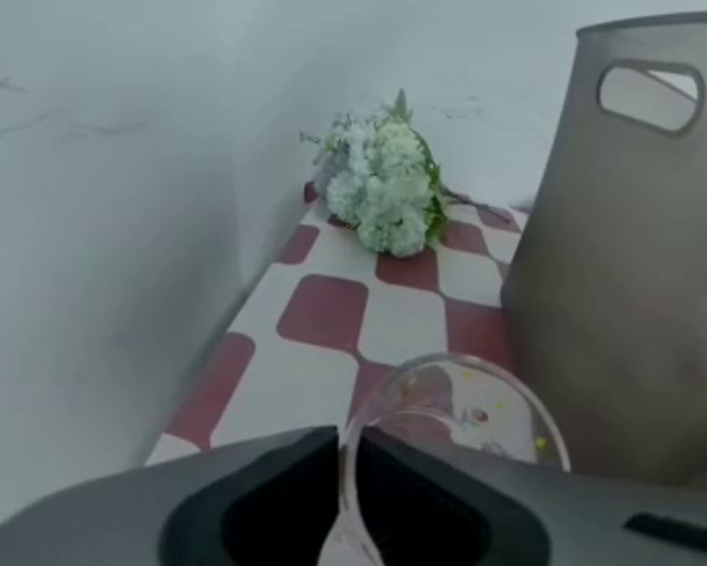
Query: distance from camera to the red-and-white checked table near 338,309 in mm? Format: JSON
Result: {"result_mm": 257}
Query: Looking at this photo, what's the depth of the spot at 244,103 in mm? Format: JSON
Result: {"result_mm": 481}
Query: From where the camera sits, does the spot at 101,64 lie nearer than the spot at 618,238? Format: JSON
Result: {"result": false}
